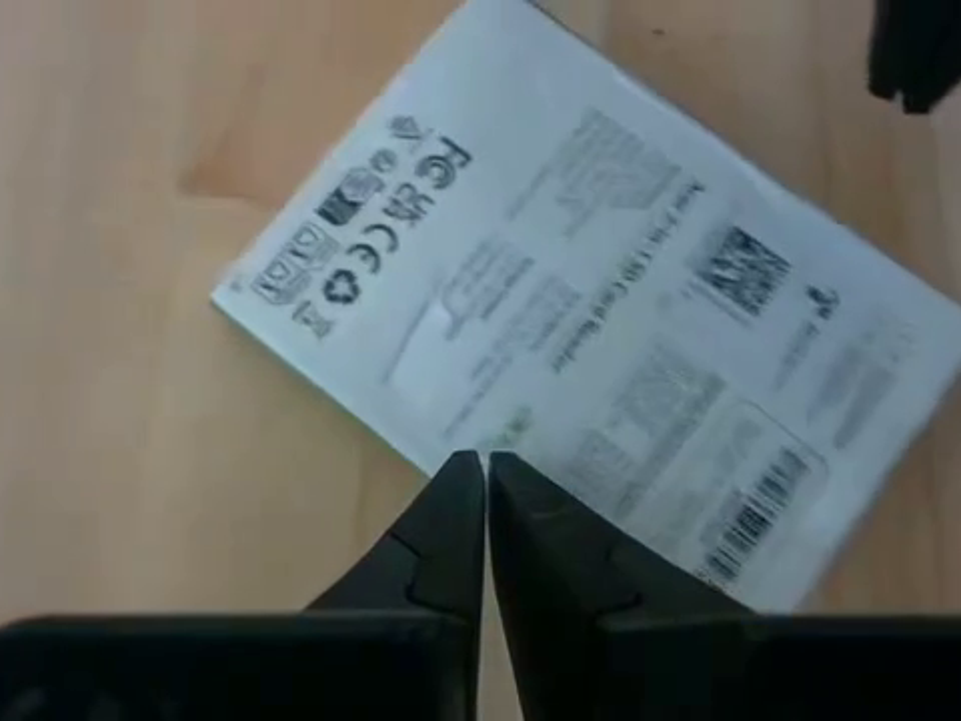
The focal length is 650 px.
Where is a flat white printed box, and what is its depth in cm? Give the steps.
Pixel: (599, 341)
Edge pixels: (340, 140), (864, 512)
Apparent span = sqrt((864 - 340)^2 + (512 - 140)^2) = 643 px
Physical span: about 11.5 cm
Depth = focal length * physical span / apparent span = 650 * 11.5 / 643 = 11.6 cm
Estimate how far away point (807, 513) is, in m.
0.111
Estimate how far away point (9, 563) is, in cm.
12.6
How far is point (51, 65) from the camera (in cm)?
14.6
